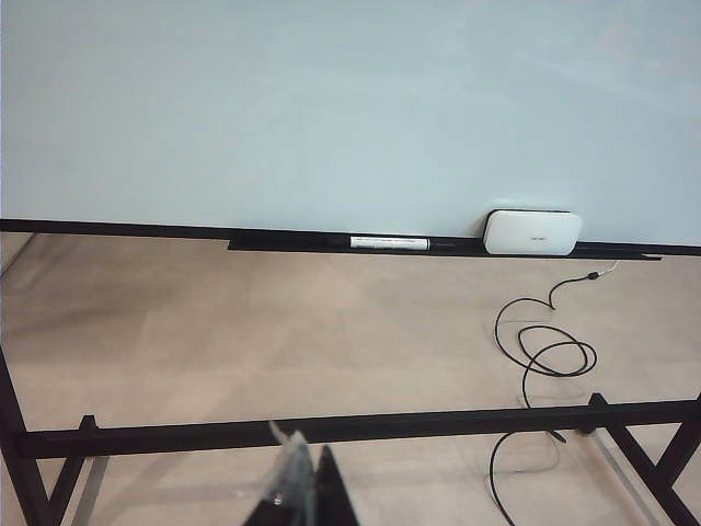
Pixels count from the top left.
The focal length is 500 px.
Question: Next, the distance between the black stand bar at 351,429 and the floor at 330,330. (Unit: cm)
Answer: roughly 77.0 cm

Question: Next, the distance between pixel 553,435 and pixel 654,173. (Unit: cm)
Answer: roughly 85.4 cm

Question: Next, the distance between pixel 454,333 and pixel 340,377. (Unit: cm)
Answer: roughly 44.4 cm

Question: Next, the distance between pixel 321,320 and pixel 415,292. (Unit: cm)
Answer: roughly 40.3 cm

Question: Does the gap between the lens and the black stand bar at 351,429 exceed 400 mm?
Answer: yes

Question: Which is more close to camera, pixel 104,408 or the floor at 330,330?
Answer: Pixel 104,408 is in front.

